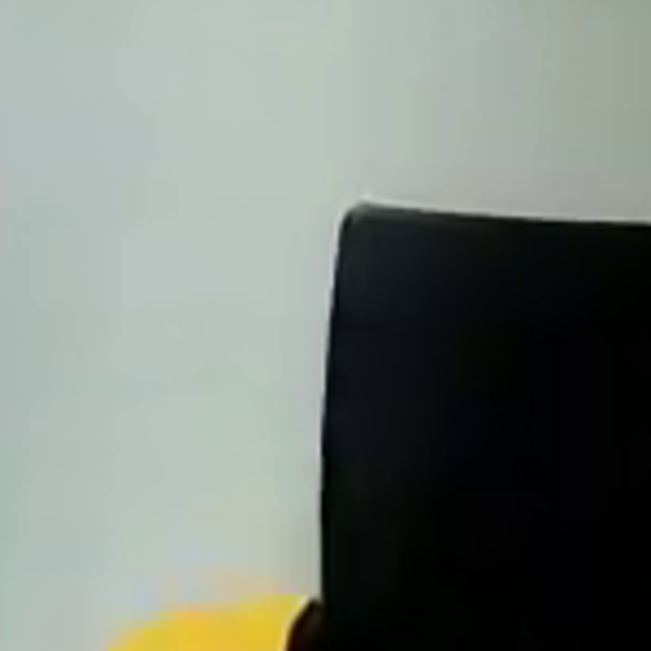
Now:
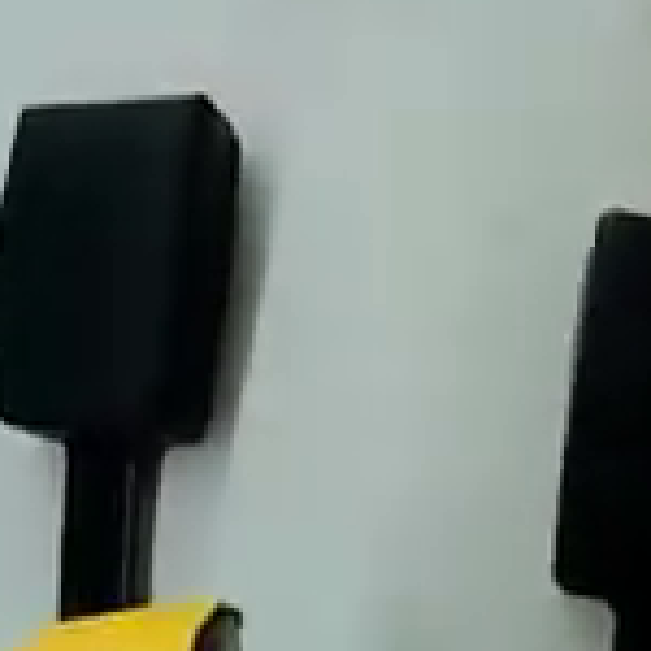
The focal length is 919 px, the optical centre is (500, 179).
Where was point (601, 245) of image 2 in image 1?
[348, 257]
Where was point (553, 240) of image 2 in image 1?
[302, 236]
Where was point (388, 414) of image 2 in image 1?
[111, 506]
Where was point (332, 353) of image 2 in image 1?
[36, 427]
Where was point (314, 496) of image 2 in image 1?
[34, 621]
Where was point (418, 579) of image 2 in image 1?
out of view
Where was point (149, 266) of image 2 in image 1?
out of view
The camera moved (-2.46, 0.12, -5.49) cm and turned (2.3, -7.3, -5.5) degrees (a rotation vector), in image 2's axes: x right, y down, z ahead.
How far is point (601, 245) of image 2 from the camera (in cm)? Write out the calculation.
In image 1: (348, 257)
Lens distortion: small
Corrected for the turn = (348, 257) rotated by (-2.3, 7.3, 5.5) degrees = (457, 284)
Parallax in x = 457 - 601 = -144 px
Pixels from centre = 457 - 500 = -43 px
Depth = (focal length × move right - pixels from centre × move ahead) / parallax = (919 × (-2.46) - (-43) × (-5.49)) / (-144) = (-2260.74 - 236.07) / (-144) = -2496.81 / (-144) = 17.3 cm
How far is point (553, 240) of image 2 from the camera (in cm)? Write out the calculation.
In image 1: (302, 236)
Lens distortion: small
Corrected for the turn = (302, 236) rotated by (-2.3, 7.3, 5.5) degrees = (415, 258)
Parallax in x = 415 - 553 = -138 px
Pixels from centre = 415 - 500 = -85 px
Depth = (focal length × move right - pixels from centre × move ahead) / parallax = (919 × (-2.46) - (-85) × (-5.49)) / (-138) = (-2260.74 - 466.65) / (-138) = -2727.39 / (-138) = 19.8 cm
